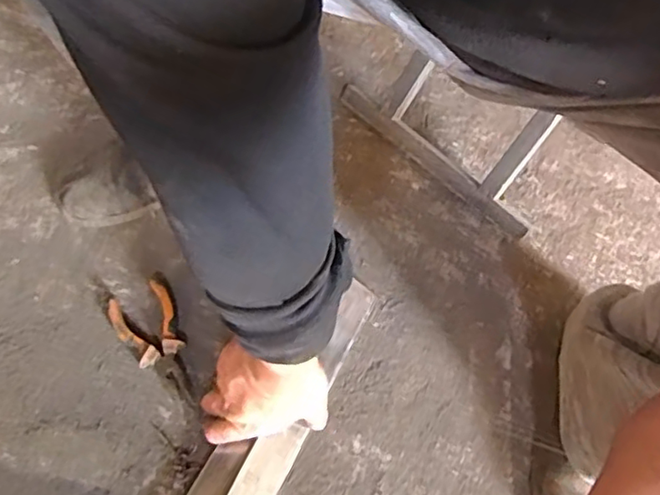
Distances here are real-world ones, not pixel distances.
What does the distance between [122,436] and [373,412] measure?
271 millimetres

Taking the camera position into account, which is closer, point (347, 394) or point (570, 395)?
point (570, 395)

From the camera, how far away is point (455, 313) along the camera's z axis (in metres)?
0.74

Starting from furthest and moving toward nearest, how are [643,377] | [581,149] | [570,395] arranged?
[581,149] > [570,395] > [643,377]

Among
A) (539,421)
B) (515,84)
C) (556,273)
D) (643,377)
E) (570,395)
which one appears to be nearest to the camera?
(515,84)

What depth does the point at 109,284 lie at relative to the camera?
0.73 m

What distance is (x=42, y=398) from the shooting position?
66.2 centimetres

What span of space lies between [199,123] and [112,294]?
492mm

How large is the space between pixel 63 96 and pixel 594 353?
0.75 meters

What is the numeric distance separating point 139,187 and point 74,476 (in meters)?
0.33

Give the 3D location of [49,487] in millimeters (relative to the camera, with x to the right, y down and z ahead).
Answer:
(-284, 243, 619)

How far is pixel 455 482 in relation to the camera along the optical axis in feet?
2.12

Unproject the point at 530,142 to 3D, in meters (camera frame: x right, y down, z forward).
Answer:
(0.243, -0.128, 0.742)

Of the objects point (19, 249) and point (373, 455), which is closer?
point (373, 455)

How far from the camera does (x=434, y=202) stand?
2.655ft

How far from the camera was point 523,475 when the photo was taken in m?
0.65

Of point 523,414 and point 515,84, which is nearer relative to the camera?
point 515,84

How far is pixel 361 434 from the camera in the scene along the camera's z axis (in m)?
0.67

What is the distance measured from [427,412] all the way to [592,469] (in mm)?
177

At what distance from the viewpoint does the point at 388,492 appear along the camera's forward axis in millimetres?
636

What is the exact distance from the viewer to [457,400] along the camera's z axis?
688 mm

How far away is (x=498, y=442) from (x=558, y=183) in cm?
37.1

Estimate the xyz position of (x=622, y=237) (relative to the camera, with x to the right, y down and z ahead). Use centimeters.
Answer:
(38.5, -1.3, 80.2)
